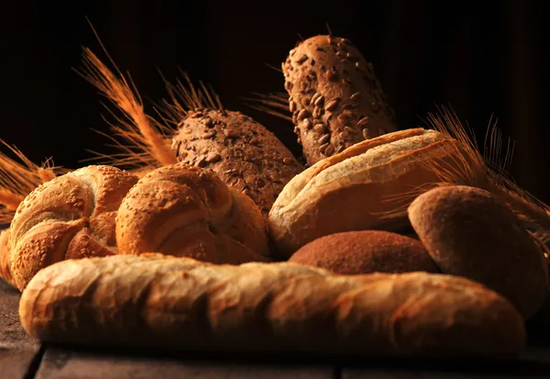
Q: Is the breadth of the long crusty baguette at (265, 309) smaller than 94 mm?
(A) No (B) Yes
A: B
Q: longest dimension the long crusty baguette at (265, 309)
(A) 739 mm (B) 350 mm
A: B
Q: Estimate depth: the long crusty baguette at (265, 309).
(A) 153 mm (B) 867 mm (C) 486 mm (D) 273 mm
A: B
